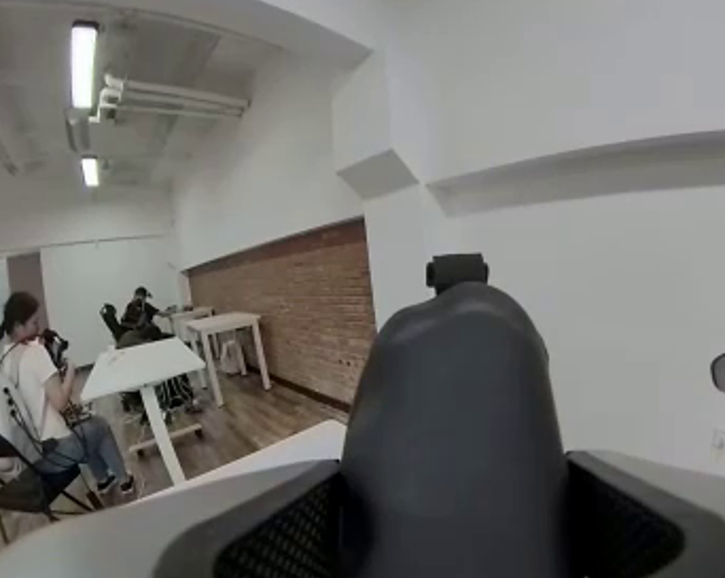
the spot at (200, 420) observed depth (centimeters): 235.1
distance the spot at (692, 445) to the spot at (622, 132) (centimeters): 119.0
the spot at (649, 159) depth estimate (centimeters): 75.4
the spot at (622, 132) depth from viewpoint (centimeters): 74.3
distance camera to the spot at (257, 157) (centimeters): 230.7
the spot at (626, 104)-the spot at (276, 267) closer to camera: spot at (626, 104)
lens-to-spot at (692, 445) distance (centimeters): 72.1
